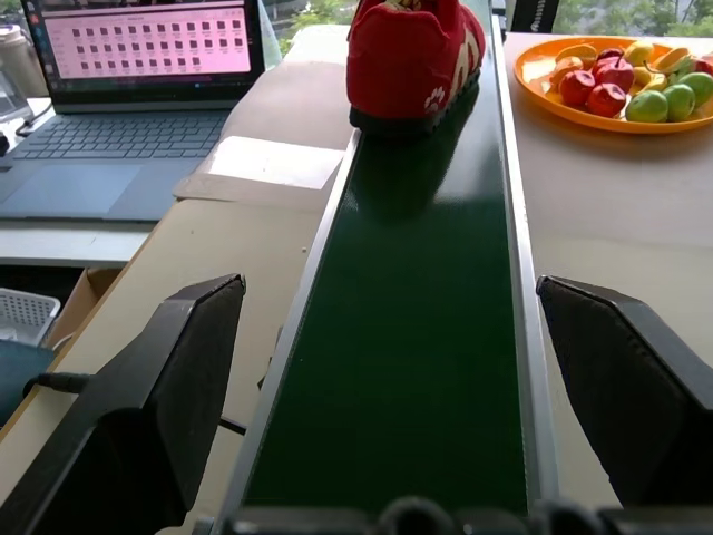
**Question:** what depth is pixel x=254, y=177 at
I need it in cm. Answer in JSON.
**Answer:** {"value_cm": 33.2}

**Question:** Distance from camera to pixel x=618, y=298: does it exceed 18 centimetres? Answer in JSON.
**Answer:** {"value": false}

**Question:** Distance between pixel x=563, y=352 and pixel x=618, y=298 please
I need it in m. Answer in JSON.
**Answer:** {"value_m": 0.018}

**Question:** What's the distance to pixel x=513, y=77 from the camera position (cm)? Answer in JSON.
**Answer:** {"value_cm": 44.4}

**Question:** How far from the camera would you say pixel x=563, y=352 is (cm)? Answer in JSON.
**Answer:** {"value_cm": 9.2}

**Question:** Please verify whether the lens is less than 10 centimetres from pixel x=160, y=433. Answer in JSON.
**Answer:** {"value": true}

